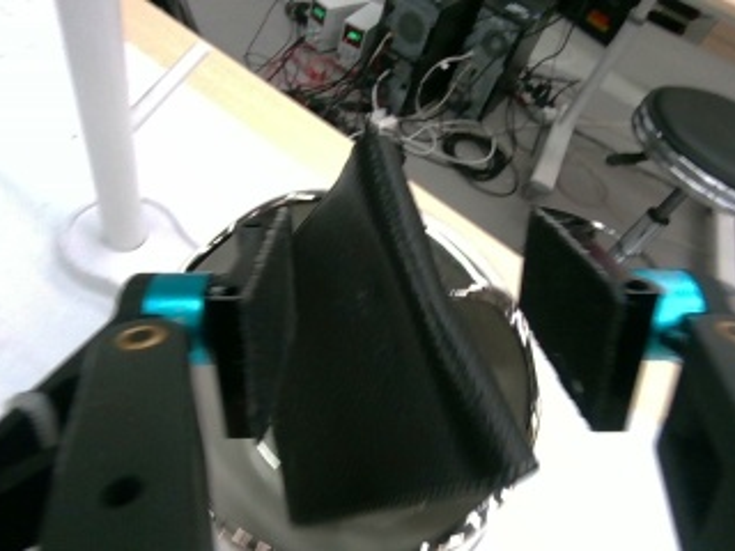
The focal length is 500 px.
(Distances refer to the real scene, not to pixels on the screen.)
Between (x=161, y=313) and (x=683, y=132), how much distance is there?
3.192ft

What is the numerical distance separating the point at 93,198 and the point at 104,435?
0.266m

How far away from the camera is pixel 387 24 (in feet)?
4.580

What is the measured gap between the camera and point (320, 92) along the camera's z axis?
1.508 metres

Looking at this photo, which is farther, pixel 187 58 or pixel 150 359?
pixel 187 58

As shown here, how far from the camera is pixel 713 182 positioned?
0.800 metres

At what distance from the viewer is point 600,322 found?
3.46 inches

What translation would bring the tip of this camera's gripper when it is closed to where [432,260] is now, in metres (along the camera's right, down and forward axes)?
(0.008, -0.010, 0.019)

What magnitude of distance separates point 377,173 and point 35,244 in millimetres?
209

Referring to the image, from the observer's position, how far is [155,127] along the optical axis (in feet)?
1.080

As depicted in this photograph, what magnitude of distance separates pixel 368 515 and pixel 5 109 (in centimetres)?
32.6

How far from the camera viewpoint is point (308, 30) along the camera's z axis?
1595 mm

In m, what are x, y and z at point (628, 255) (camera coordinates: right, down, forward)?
(0.578, -0.043, 1.102)

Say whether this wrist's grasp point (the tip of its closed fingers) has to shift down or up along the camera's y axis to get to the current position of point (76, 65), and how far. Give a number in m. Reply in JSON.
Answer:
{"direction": "up", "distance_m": 0.083}

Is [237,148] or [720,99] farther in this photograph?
[720,99]

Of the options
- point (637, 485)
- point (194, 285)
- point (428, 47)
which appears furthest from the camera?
point (428, 47)

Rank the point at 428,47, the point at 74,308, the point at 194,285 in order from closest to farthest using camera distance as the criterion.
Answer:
the point at 194,285 < the point at 74,308 < the point at 428,47

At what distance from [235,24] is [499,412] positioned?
6.073 ft

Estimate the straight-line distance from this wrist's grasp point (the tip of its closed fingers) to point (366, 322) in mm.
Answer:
34

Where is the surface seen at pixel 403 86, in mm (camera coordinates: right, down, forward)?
(105, -560, 1472)

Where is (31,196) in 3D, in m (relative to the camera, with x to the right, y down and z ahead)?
(-0.185, -0.044, 0.273)

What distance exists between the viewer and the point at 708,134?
2.793ft

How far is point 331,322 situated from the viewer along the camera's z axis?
0.514 feet

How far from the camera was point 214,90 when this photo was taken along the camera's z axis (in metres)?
0.369

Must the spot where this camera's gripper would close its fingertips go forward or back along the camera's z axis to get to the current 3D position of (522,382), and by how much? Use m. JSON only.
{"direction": "forward", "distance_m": 0.048}

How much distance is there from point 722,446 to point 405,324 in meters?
0.079
